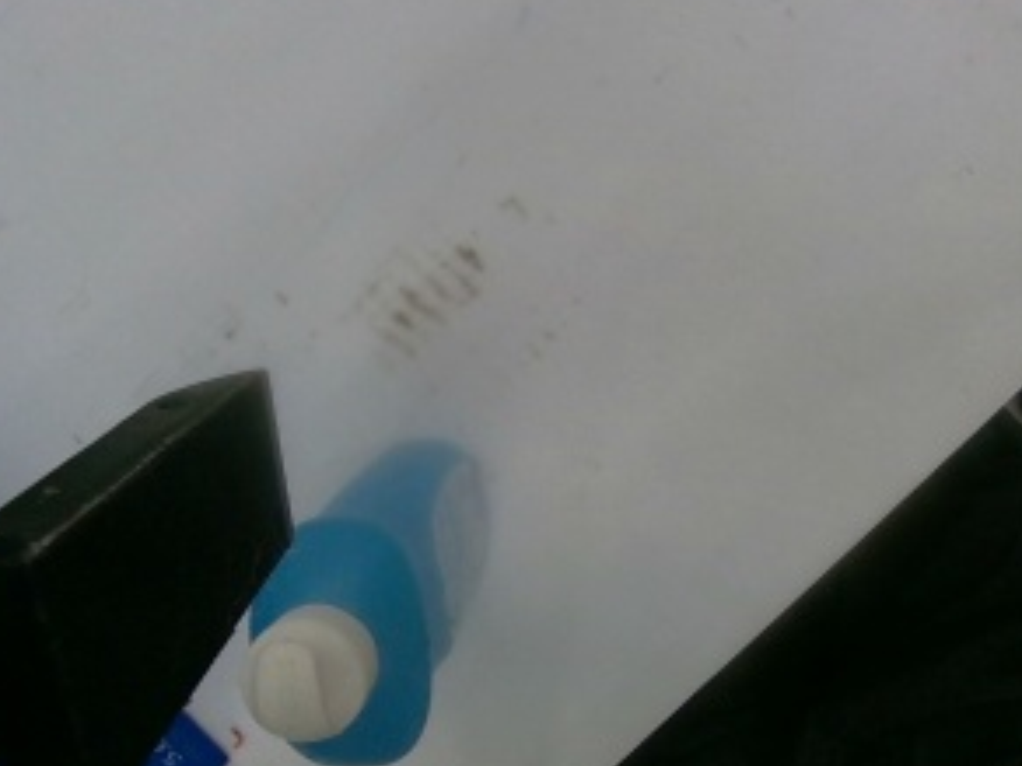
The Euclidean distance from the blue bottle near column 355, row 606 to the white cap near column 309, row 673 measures 23 mm.
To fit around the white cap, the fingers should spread 32 mm.
